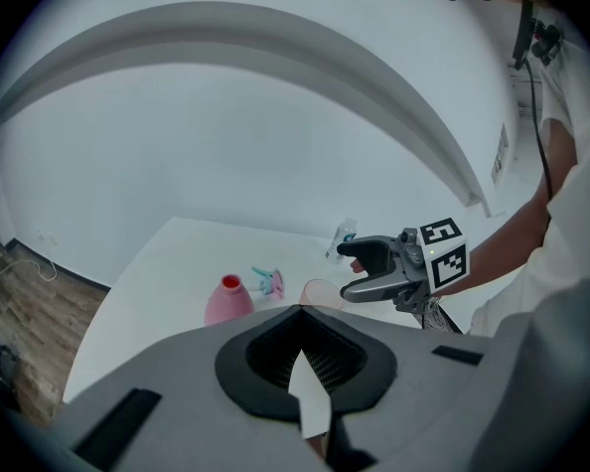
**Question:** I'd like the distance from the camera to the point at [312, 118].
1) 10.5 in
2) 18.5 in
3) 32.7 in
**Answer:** 2) 18.5 in

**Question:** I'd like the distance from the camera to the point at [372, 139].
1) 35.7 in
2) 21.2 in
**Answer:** 2) 21.2 in

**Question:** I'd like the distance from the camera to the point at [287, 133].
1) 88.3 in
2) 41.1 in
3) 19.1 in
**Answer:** 3) 19.1 in

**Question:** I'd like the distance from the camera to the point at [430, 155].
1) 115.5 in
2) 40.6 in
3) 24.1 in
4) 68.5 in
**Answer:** 3) 24.1 in

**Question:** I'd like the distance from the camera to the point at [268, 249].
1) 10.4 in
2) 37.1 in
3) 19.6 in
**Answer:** 3) 19.6 in

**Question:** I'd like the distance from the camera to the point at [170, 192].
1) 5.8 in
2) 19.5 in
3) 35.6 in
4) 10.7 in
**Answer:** 2) 19.5 in

